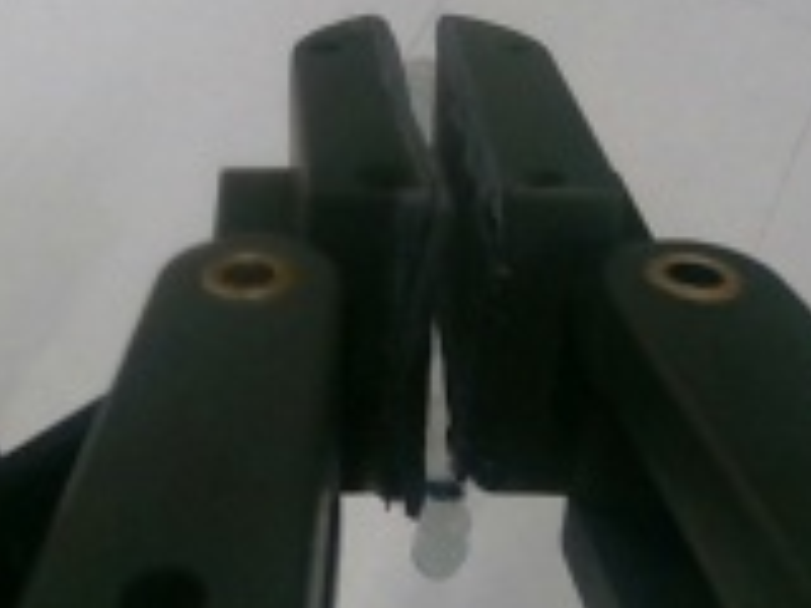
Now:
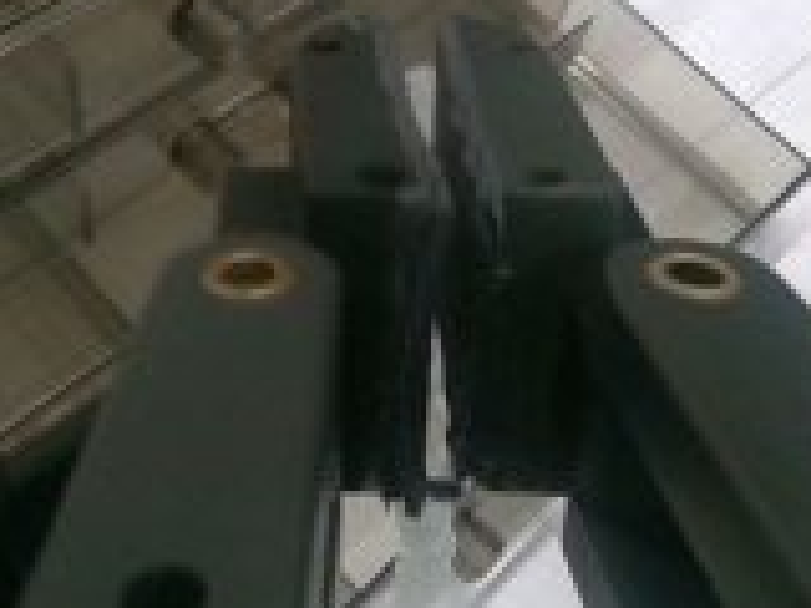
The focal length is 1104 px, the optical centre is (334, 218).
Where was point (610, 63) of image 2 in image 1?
out of view
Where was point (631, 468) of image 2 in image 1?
on the gripper
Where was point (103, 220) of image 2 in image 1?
out of view
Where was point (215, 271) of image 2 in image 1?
on the gripper
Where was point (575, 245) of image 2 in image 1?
on the gripper
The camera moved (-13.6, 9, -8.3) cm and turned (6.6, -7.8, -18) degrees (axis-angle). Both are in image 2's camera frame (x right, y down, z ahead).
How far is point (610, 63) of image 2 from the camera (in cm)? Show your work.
Match in image 1: out of view, so can't triangulate
Depth by eye ≈ 29.8 cm
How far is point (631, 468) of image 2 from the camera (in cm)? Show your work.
Match in image 1: it moves with the camera, so can't triangulate
Depth by eye ≈ 7.8 cm
